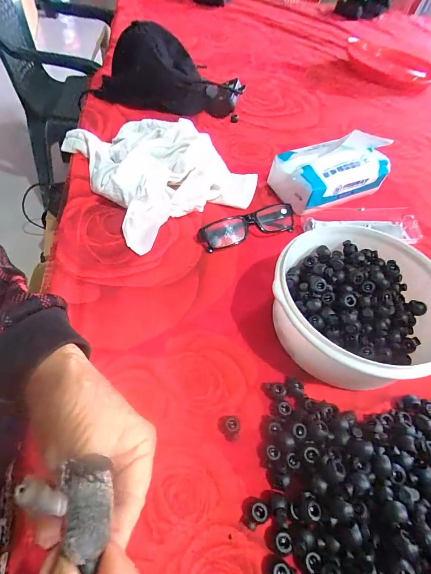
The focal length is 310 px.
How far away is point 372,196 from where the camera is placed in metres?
0.49

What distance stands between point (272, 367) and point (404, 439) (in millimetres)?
122

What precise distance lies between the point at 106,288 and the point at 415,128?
736mm

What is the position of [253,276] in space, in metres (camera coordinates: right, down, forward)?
(0.047, -0.013, 0.381)

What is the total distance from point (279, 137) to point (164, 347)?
46.3cm

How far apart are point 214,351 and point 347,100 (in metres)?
0.74

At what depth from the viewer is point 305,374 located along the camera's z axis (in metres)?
0.31

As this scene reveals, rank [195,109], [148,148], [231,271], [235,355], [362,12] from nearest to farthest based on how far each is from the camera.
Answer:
[235,355] → [231,271] → [148,148] → [195,109] → [362,12]

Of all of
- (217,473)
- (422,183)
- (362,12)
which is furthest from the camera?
(362,12)

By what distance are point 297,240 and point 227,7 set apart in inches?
47.44

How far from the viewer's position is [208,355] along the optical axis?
31.2cm

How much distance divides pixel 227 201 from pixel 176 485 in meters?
0.35

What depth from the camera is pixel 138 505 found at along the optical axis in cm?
18.8

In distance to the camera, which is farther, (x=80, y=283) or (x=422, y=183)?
(x=422, y=183)

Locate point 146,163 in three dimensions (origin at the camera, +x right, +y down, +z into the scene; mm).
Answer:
(-97, -172, 432)

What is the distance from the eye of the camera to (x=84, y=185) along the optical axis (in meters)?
0.44

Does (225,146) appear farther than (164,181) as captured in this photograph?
Yes

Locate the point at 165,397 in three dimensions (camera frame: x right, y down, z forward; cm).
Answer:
(-4.5, 10.1, 28.3)

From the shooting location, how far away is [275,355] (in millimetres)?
317

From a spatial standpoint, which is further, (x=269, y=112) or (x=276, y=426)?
(x=269, y=112)

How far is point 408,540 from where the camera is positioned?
205 millimetres

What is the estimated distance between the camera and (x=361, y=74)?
2.810 ft

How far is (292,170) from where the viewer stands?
44.3 cm
